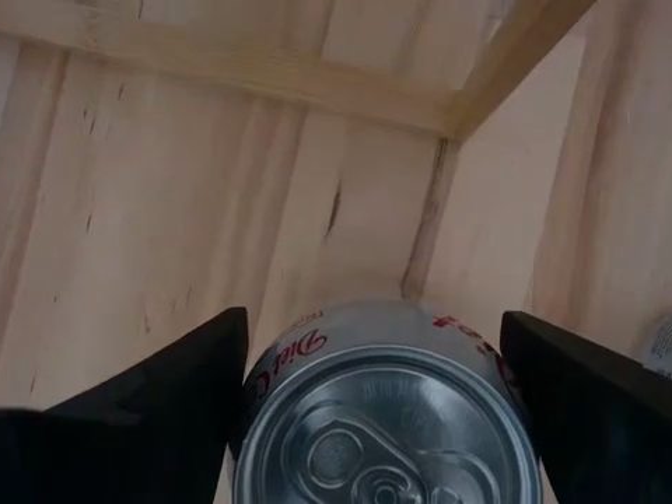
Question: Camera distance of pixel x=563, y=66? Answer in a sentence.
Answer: Looking through the camera, pixel x=563, y=66 is about 0.197 m away.

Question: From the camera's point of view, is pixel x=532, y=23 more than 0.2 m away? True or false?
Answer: false

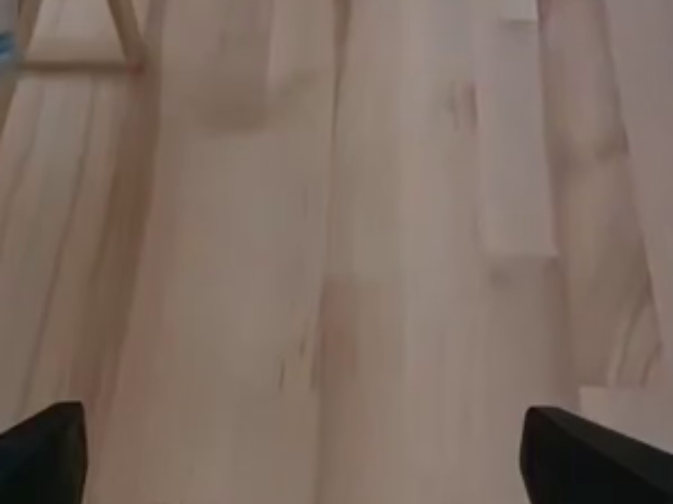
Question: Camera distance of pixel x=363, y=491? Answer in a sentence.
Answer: Looking through the camera, pixel x=363, y=491 is about 0.367 m away.

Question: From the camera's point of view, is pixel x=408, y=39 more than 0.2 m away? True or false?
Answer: true

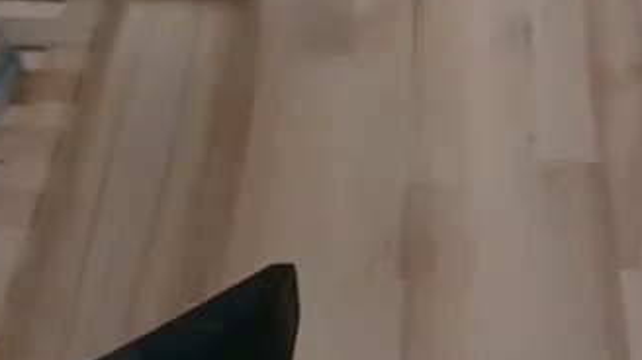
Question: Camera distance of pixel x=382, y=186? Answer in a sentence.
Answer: Looking through the camera, pixel x=382, y=186 is about 0.427 m away.

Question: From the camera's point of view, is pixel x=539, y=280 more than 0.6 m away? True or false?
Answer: false

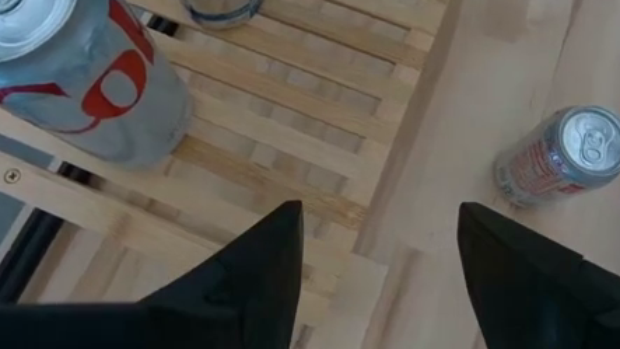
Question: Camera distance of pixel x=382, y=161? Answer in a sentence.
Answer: Looking through the camera, pixel x=382, y=161 is about 0.266 m away.

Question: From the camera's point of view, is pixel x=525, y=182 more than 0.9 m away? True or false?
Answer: false

